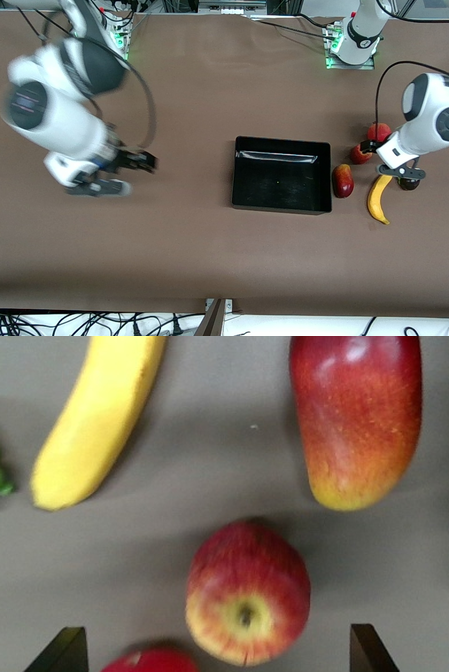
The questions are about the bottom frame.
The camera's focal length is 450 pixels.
[request] Checking: how far is the banana at (108, 336) from my camera right now? I need it in meters.
[reply] about 0.210 meters
[request] Checking: how far is the apple at (248, 591) from my camera right now? I need it in meters.
[reply] about 0.225 meters
[request] Could a parallel gripper set to 0.09 meters close around the apple at (248, 591)? Yes or no?
[reply] yes
[request] Estimate the true distance between the apple at (248, 591) and the banana at (108, 336). I need it in meters.
[reply] about 0.142 meters
